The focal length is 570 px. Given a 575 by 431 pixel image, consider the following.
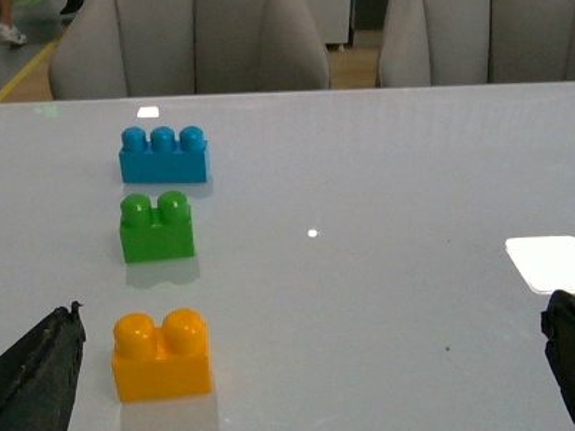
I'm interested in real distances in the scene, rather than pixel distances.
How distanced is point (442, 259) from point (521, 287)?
0.068m

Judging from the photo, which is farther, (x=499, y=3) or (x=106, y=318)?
(x=499, y=3)

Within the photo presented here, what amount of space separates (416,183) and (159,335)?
14.56 inches

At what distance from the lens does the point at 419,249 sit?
21.32 inches

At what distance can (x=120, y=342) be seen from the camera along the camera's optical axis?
0.365 meters

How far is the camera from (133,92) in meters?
1.033

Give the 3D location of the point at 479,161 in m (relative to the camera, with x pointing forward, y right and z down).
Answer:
(0.692, 0.228, -0.065)

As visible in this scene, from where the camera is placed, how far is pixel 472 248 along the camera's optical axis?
0.543 meters

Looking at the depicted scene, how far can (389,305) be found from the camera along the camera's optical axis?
1.569 feet

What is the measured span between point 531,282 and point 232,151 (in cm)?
36.9

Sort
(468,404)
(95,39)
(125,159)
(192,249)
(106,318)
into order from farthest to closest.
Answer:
(95,39)
(125,159)
(192,249)
(106,318)
(468,404)

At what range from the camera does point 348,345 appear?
1.448 ft

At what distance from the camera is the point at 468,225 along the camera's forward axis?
57.6 cm

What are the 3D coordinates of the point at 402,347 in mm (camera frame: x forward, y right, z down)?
(441, 85, 98)

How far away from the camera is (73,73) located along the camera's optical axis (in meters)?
0.940

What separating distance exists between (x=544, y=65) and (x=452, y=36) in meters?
0.184

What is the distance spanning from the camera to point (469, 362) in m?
0.429

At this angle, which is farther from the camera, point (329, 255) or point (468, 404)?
point (329, 255)

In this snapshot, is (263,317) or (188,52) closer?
(263,317)

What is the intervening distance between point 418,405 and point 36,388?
0.356 meters

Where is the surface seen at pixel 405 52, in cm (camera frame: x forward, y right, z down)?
(97.5, 20.1, -27.9)

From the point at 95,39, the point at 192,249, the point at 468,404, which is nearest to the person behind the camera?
the point at 468,404

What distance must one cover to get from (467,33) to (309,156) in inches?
21.03
